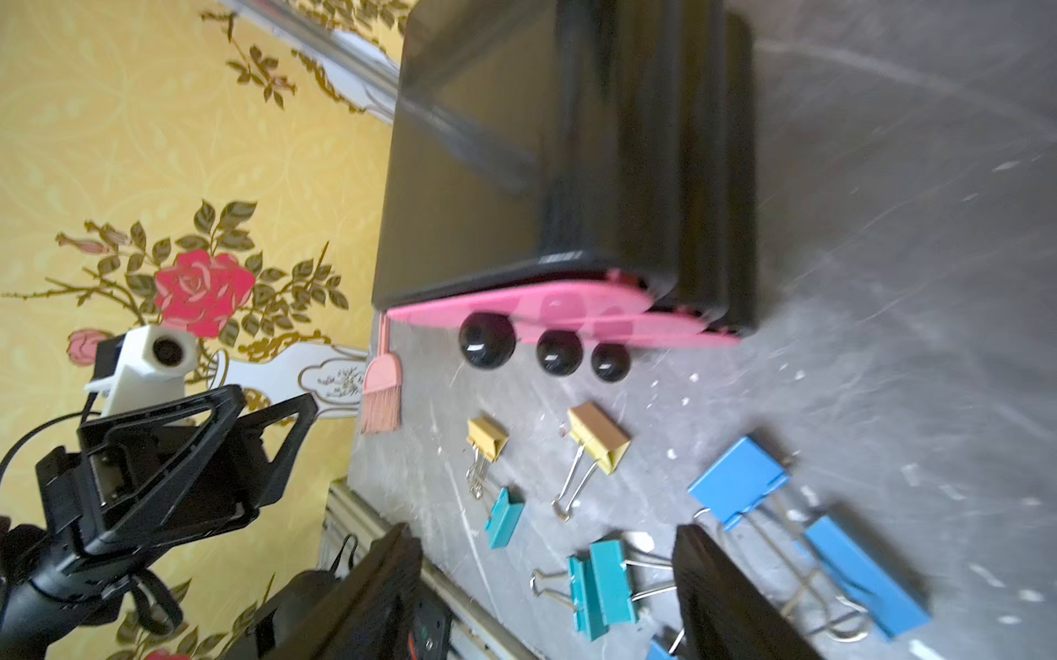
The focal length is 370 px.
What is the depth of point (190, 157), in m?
0.550
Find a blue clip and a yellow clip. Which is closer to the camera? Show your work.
Blue clip: pixel (746, 475), depth ≈ 22.6 cm
Yellow clip: pixel (596, 432), depth ≈ 29.8 cm
Compare the depths: 22.6 < 29.8
Closer to the camera: blue clip
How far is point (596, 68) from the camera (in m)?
0.138
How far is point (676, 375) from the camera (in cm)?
28.1
